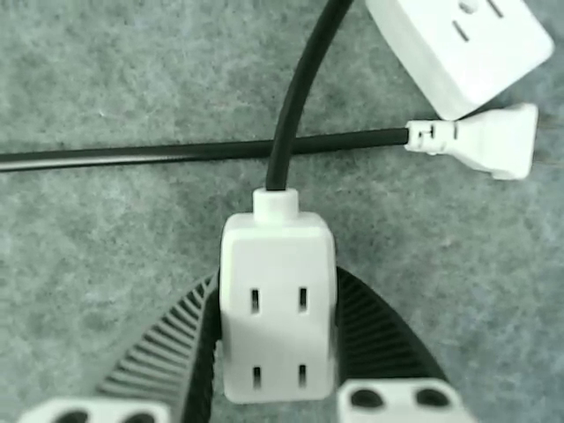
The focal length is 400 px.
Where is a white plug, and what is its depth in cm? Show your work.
Pixel: (492, 141)
Edge pixels: (409, 141), (534, 141)
Apparent span = 534 - 409 = 125 px
True span ≈ 3.8 cm
Depth = focal length × true span / apparent span = 400 × 3.8 / 125 = 12.2 cm
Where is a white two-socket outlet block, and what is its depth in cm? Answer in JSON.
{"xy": [463, 48], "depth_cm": 10.9}
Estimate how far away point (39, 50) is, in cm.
11.8
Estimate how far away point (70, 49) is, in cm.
11.9
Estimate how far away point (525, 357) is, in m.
0.144
